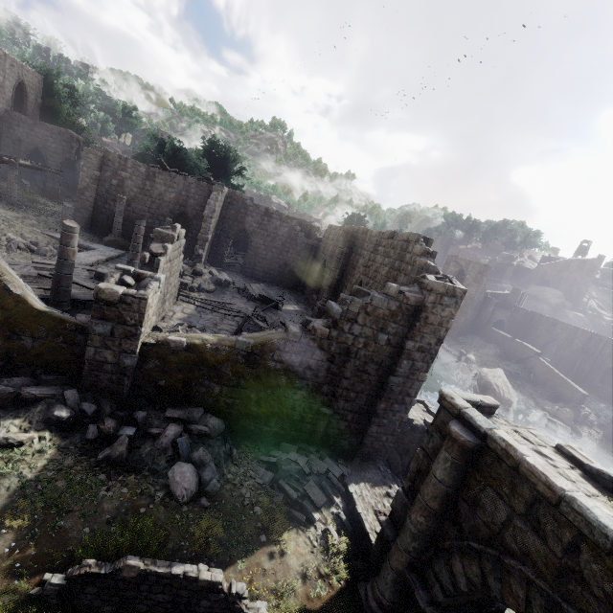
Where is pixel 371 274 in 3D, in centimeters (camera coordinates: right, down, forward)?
(327, -163, 1552)

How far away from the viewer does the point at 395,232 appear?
558 inches

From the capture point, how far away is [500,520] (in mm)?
5418

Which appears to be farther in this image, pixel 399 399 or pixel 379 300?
pixel 399 399

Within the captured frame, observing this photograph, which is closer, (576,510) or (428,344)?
(576,510)

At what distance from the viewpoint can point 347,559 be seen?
8.45 m

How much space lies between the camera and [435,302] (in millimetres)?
10352

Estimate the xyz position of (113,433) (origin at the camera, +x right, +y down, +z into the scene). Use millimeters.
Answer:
(-5269, 3465, 8367)

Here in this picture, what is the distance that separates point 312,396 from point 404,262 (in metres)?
6.57

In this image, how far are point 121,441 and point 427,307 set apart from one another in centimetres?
997

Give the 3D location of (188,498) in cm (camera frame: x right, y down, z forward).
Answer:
(-304, 494, 789)

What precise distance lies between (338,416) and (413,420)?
3110 mm

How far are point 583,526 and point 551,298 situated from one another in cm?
7996

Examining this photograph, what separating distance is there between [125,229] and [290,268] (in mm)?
14573

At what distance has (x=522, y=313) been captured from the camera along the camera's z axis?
1877 inches

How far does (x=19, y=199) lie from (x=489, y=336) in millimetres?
54204

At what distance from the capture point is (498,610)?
710 centimetres

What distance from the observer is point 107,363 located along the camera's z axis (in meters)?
9.05

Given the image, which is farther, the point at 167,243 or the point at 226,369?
the point at 167,243

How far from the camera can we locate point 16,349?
8.79 m

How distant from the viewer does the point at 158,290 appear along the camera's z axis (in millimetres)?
9672

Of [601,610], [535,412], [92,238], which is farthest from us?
[535,412]

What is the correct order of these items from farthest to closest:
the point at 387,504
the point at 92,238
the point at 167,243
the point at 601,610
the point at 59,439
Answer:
the point at 92,238 > the point at 167,243 > the point at 387,504 > the point at 59,439 > the point at 601,610
